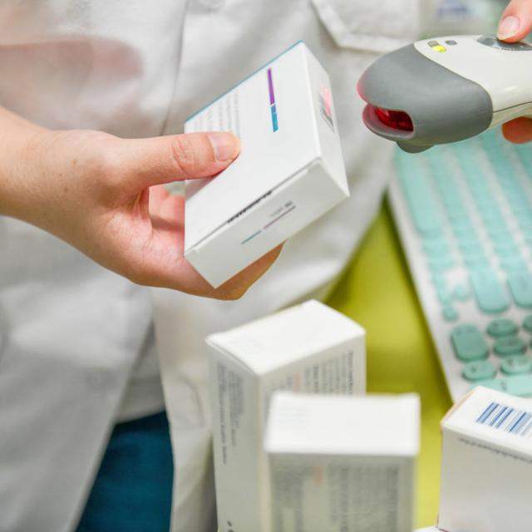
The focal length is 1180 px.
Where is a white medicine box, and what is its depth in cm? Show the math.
Location: (266, 165)
Edges: (211, 283), (314, 57)
Apparent size = √((314 − 211)² + (283 − 57)²) = 248 px
Real size ≈ 10.5 cm
Depth = focal length × real size / apparent size = 1180 × 10.5 / 248 = 50.0 cm
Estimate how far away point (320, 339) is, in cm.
47.8
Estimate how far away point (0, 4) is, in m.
0.584
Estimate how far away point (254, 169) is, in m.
0.497
